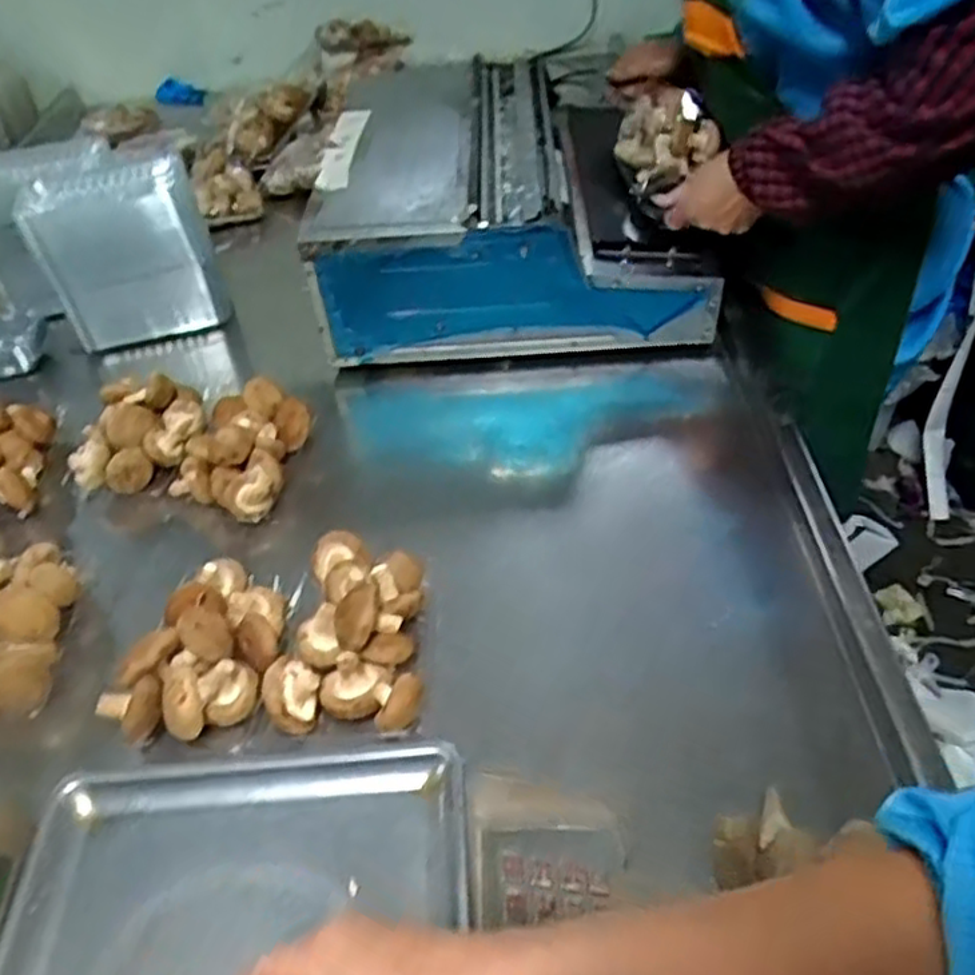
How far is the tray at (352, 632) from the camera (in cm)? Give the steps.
Opposite edges: (342, 531), (342, 721)
True size ~ 15.3 cm
Size in pixels = 721 - 531 = 190 px
Focal length ~ 840 px
Distance from the camera = focal length * true size / size in pixels = 840 * 15.3 / 190 = 67.6 cm
